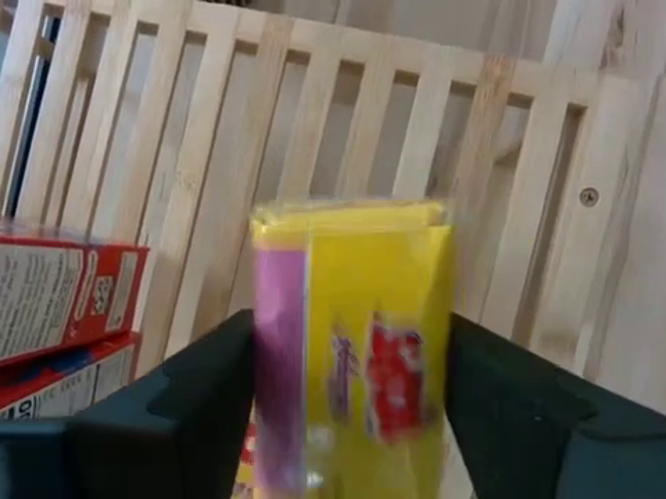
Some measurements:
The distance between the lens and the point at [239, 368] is 81 mm.
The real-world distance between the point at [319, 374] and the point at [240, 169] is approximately 156 mm.
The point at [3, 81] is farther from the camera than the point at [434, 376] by 139 mm.
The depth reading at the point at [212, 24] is 224 mm.
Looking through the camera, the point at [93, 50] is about 230 mm away.
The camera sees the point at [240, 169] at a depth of 223 mm.
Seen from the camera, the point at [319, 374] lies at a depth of 87 mm.
